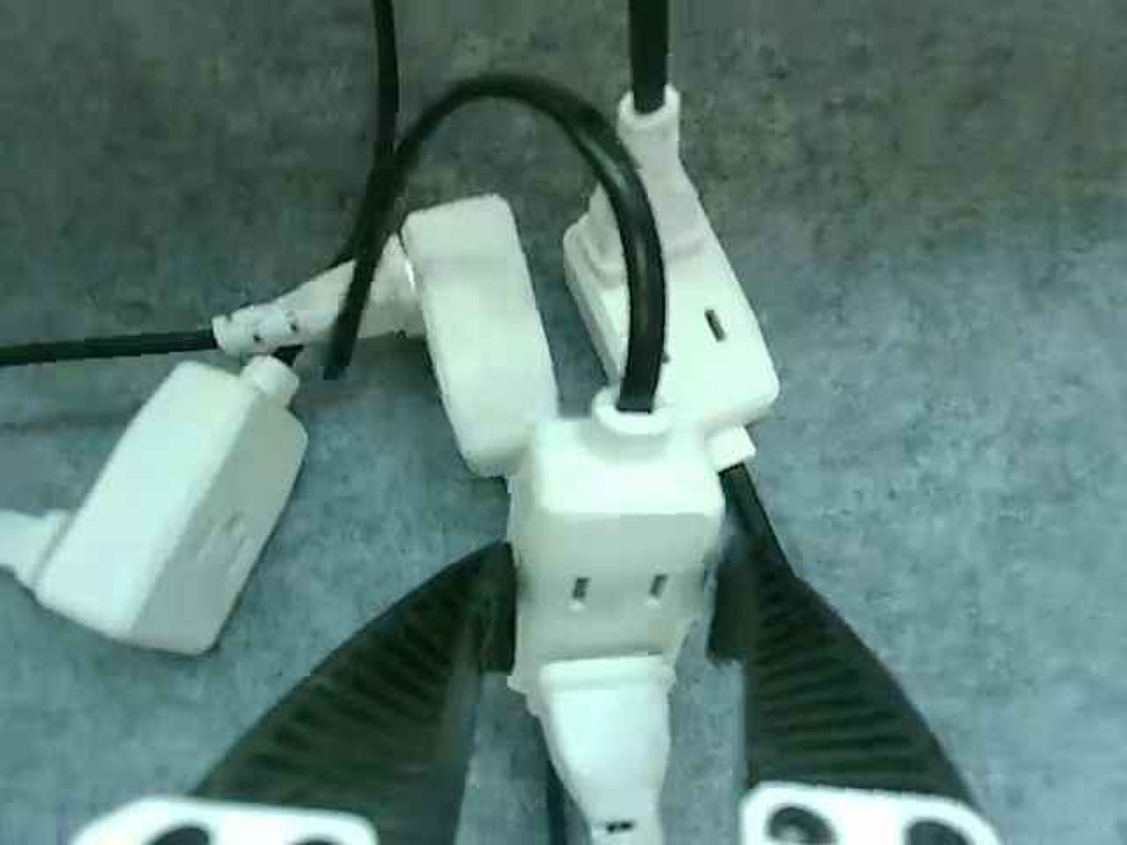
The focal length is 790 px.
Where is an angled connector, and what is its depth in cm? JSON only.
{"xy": [168, 502], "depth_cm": 14.0}
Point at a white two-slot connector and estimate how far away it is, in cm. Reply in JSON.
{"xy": [617, 502], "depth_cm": 11.1}
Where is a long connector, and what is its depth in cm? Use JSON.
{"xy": [478, 337], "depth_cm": 14.5}
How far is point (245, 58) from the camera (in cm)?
20.0
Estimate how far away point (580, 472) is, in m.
0.113
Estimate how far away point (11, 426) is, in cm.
17.5
